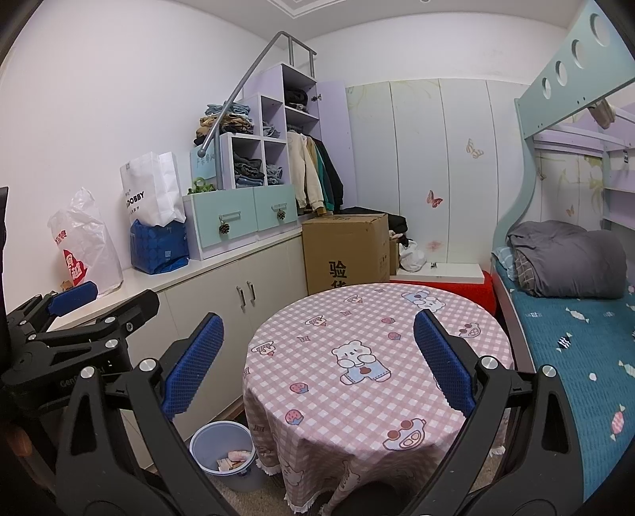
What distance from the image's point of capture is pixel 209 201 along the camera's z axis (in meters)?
1.018

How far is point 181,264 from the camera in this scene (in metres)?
0.943

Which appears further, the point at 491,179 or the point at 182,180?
the point at 491,179

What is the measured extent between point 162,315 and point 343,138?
5.771ft

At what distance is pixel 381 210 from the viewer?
192.2 centimetres

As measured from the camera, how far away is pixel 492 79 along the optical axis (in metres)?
1.208

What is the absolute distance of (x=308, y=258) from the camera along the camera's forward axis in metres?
1.491

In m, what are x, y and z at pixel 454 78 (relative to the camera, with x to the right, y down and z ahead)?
(1.061, -1.301, 1.365)

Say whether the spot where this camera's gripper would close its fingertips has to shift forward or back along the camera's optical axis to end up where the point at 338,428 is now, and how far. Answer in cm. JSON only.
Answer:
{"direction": "forward", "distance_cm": 14.1}

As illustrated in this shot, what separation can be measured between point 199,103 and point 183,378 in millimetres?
1658

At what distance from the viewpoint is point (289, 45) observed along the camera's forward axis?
4.844ft

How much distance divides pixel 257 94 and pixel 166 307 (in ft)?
4.106

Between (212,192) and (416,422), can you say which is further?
(212,192)

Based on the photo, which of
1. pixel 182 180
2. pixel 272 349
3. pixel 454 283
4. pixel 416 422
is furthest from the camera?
pixel 454 283

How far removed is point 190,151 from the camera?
124.6cm

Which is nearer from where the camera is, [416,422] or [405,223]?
[416,422]

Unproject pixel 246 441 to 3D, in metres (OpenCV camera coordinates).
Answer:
(-0.276, 0.754, 0.678)

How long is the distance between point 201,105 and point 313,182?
919 mm

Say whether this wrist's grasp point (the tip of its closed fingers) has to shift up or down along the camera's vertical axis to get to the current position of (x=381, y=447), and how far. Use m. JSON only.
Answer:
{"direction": "down", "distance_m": 0.225}

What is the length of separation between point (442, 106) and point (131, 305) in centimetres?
205.4

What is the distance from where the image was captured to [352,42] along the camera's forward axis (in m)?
1.637

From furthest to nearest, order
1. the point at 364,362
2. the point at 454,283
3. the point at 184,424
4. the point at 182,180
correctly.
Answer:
the point at 454,283 → the point at 182,180 → the point at 184,424 → the point at 364,362

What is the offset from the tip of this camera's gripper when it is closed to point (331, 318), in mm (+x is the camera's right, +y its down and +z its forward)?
(30, 148, 461)

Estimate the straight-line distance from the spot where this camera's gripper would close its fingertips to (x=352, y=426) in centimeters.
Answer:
26.5

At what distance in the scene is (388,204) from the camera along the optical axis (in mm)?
1889

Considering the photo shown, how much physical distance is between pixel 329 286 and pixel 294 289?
0.698 ft

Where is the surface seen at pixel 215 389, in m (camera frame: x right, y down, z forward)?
(-0.470, 0.662, 0.903)
